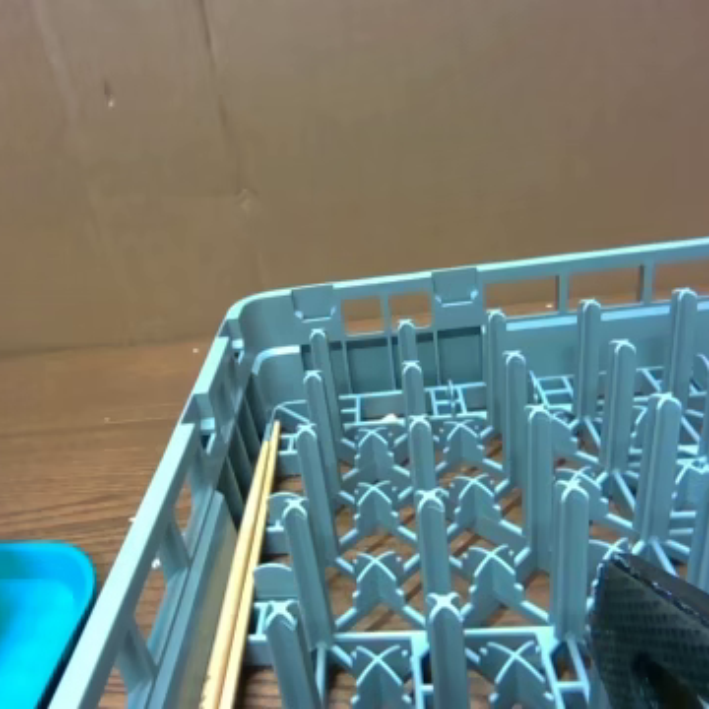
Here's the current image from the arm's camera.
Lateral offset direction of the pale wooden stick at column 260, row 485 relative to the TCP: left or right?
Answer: left
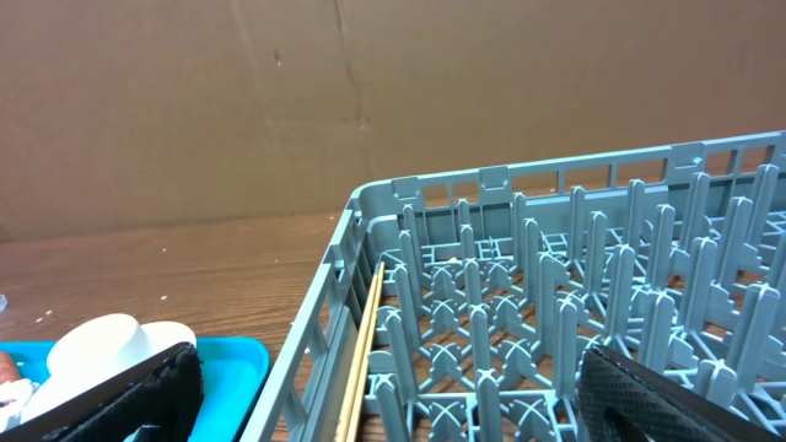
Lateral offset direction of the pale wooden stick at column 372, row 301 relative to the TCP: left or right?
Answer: left
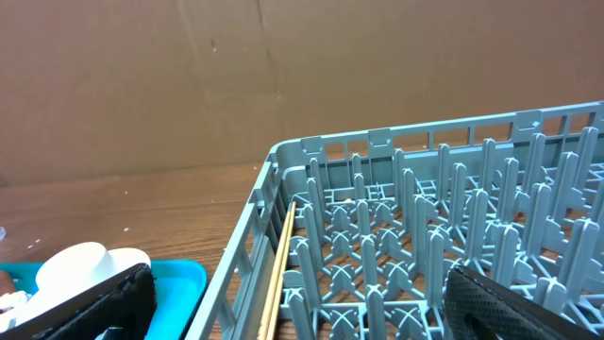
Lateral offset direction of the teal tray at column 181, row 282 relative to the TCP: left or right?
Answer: left
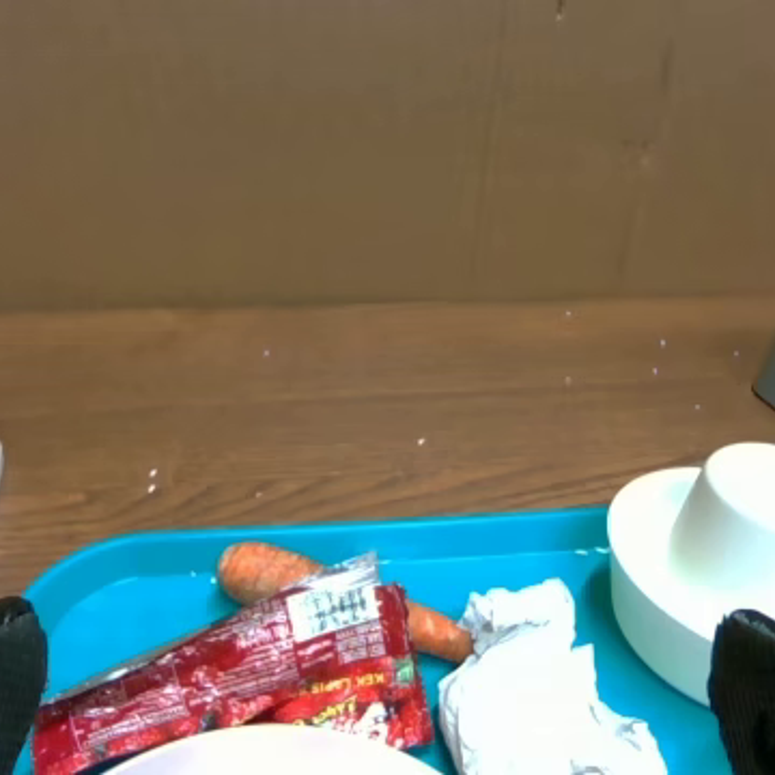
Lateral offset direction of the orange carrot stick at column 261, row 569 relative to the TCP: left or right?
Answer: left
